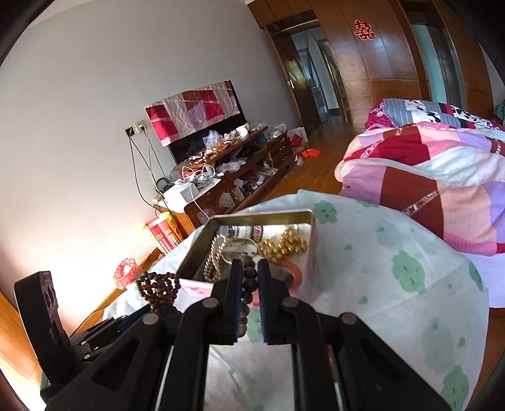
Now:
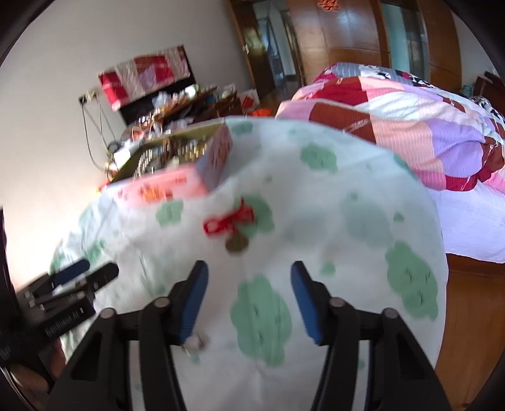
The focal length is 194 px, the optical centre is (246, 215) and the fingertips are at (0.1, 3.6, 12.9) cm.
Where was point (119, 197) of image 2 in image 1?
[192, 290]
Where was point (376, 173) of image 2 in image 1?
[454, 292]
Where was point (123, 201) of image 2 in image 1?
[196, 292]
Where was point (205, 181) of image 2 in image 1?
[302, 299]
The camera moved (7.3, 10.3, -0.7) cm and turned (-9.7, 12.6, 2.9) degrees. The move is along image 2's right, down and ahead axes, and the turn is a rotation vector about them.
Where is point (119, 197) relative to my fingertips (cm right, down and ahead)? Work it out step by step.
In image 1: (192, 290)
Lens distortion: too large to triangulate
Depth ≈ 27.0 cm
Right of the camera ≈ -20.9 cm
Down from the camera ≈ -3.0 cm
From the fingertips = (right, down, depth) - fingertips = (-20.9, -3.0, 27.0) - (0.1, 3.6, 12.9) = (-21.0, -6.6, 14.1) cm
Would the fingertips close on that exact spot? no
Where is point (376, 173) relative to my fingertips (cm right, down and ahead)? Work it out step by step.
In image 1: (454, 292)
Lens distortion: too large to triangulate
Depth ≈ 17.8 cm
Right of the camera ≈ 14.6 cm
Down from the camera ≈ -4.7 cm
From the fingertips = (right, down, depth) - fingertips = (14.6, -4.7, 17.8) - (0.1, 3.6, 12.9) = (14.5, -8.3, 4.9) cm
Would the fingertips close on that exact spot? no
